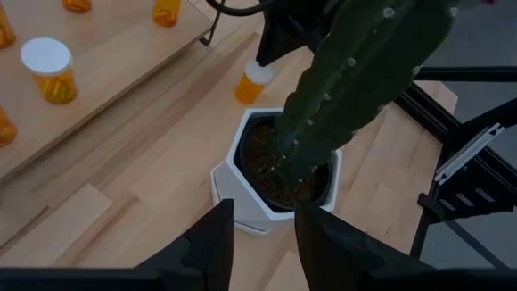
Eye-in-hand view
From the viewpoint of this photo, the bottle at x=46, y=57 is 29.8 centimeters away.
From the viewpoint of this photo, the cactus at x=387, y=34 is 16.0 centimeters away.
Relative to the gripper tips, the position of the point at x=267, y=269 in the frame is lower.
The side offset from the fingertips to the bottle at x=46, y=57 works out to 21.4 centimeters to the left.
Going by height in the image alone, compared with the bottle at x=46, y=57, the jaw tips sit lower.
